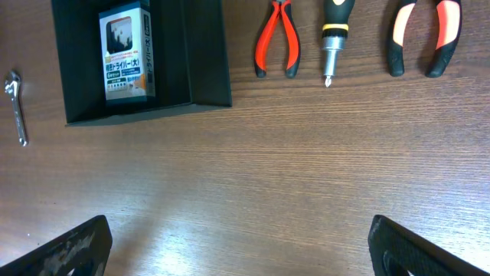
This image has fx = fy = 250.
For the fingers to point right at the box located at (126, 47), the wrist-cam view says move up.
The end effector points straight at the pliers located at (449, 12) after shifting 6.9 inches to the right and 3.2 inches up.
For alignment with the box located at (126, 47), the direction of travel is left.
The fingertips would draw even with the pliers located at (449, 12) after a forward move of 6.5 inches.
